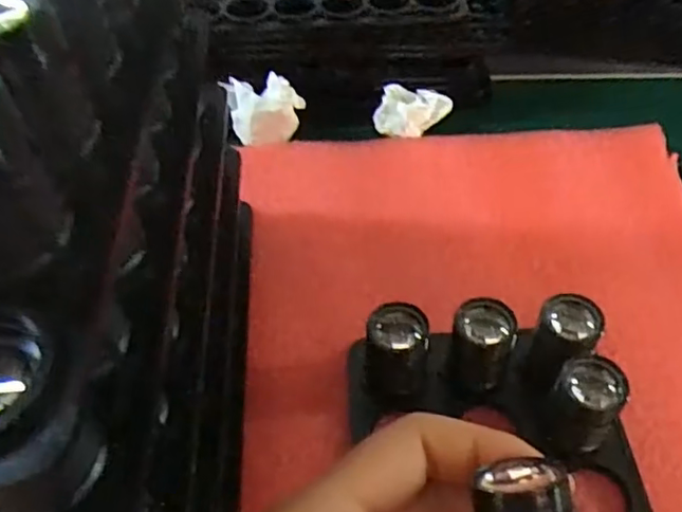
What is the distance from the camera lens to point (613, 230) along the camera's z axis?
0.974 feet

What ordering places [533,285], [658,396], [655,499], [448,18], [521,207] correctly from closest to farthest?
[655,499]
[658,396]
[533,285]
[521,207]
[448,18]

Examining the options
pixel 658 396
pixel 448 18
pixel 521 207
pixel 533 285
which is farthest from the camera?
pixel 448 18

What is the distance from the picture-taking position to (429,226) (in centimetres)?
30.2

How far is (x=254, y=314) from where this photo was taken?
10.85 inches

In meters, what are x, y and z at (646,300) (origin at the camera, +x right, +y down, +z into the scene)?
(0.133, 0.020, 0.271)

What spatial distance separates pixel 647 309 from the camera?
0.268 meters

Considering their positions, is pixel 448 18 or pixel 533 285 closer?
pixel 533 285

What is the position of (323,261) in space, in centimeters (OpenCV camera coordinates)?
(-0.8, 0.3, 28.9)

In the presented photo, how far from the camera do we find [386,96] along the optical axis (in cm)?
35.8

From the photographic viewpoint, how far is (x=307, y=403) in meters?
0.247

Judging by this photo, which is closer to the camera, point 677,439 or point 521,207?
point 677,439

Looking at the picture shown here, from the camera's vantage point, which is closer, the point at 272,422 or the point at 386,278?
the point at 272,422

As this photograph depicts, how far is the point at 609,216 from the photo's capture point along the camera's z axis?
302 millimetres

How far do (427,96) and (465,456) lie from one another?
0.237m

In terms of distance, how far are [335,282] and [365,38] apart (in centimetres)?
15.8

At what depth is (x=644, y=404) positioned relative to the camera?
0.789ft

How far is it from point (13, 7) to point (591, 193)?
0.271 meters

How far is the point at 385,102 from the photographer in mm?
358

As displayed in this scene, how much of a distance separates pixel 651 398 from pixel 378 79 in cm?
22.0

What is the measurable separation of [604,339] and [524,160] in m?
0.109

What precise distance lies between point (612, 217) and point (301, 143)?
16.7 centimetres

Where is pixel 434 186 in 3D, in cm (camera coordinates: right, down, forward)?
(4.7, -3.5, 31.9)
